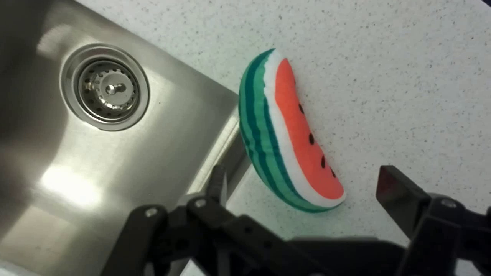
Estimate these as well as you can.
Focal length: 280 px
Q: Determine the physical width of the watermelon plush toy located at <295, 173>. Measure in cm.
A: 4.8cm
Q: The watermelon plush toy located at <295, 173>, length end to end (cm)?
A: 11.9cm
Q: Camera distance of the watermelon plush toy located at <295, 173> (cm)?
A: 18.9cm
